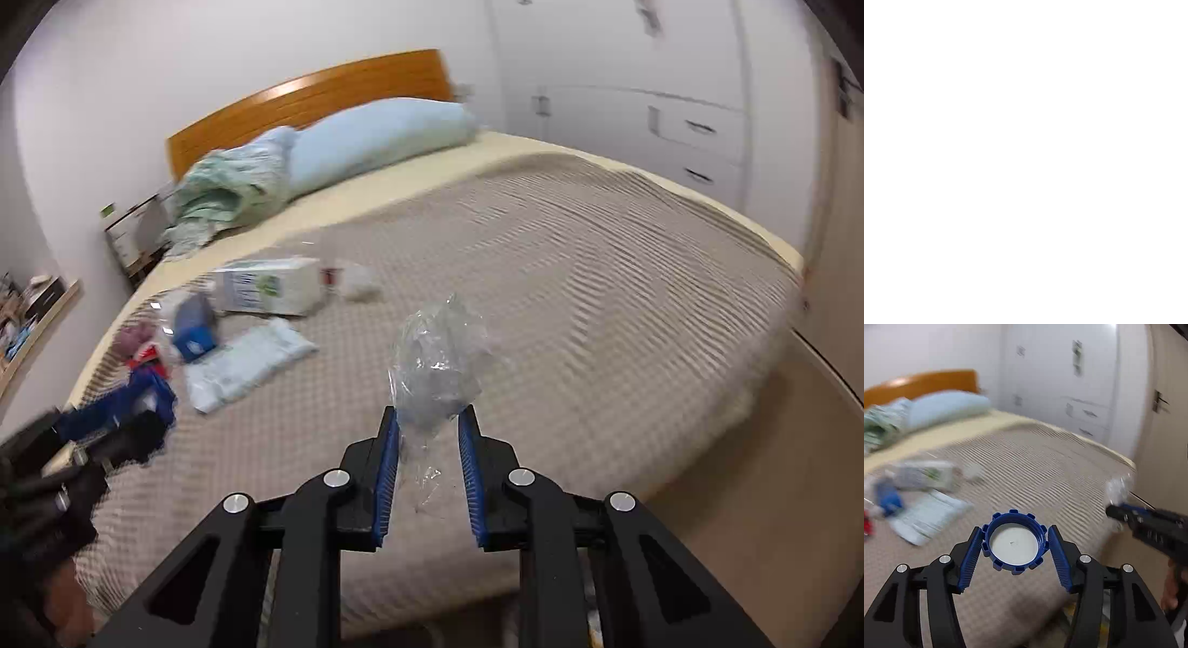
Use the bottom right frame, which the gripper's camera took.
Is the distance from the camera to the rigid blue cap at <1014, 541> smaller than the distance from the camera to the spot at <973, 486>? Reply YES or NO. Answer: YES
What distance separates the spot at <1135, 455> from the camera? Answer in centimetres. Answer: 111.8 centimetres
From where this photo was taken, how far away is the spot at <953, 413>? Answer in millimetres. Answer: 1073 millimetres
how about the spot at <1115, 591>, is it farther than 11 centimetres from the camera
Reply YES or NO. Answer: NO
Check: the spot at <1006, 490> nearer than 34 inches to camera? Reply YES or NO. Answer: YES
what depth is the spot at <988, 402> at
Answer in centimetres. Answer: 127.8 centimetres
